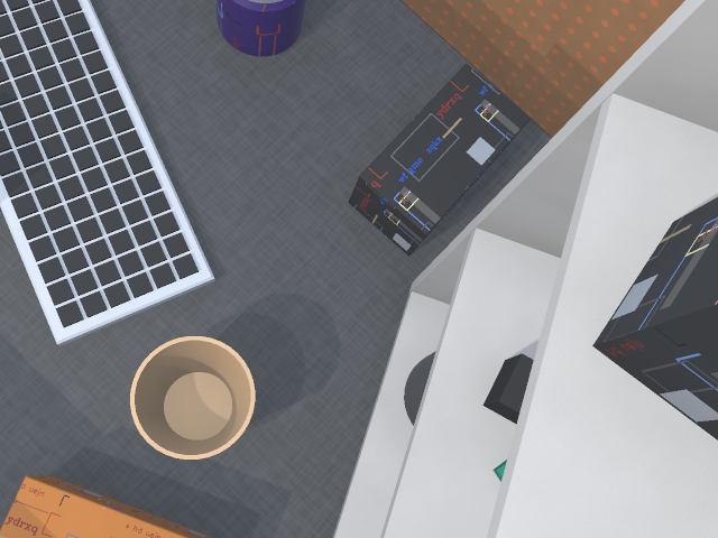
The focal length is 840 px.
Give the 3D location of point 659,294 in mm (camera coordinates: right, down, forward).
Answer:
(98, 8, 275)

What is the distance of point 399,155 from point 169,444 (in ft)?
0.91

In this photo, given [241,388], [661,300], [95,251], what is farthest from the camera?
[95,251]

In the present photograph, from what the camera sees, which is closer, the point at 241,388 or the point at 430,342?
the point at 241,388

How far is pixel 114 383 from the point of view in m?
0.66

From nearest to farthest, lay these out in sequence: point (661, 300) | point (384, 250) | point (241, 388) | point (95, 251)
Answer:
point (661, 300)
point (241, 388)
point (95, 251)
point (384, 250)

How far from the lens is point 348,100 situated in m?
0.74

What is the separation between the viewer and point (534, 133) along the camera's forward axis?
761 mm

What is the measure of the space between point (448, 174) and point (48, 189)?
31.7cm

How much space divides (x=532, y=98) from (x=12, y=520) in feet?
2.40

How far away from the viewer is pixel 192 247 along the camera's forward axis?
2.224ft

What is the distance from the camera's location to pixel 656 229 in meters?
0.32

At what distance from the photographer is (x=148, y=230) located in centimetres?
67.3

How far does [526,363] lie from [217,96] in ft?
1.28

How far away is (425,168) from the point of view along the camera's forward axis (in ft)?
2.17

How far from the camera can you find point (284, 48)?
0.73 m

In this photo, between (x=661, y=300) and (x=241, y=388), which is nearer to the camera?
(x=661, y=300)

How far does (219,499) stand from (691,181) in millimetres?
454

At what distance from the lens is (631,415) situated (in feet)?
0.99

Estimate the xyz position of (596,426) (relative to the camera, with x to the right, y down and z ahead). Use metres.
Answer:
(0.084, 0.056, 0.298)

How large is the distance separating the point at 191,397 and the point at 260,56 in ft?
0.98

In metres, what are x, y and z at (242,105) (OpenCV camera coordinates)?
(-0.100, -0.141, 0.727)

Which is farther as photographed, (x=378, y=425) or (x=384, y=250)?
(x=384, y=250)
